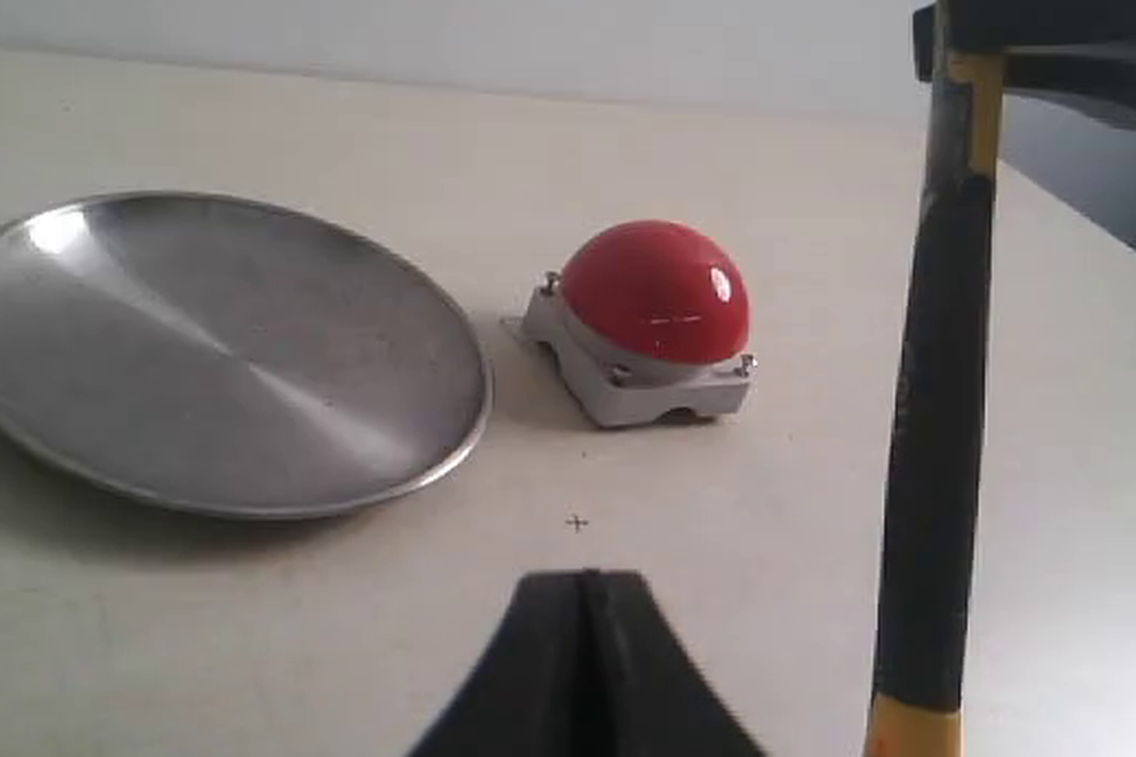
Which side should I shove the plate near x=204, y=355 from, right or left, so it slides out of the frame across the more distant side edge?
left
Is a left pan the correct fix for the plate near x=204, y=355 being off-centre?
yes
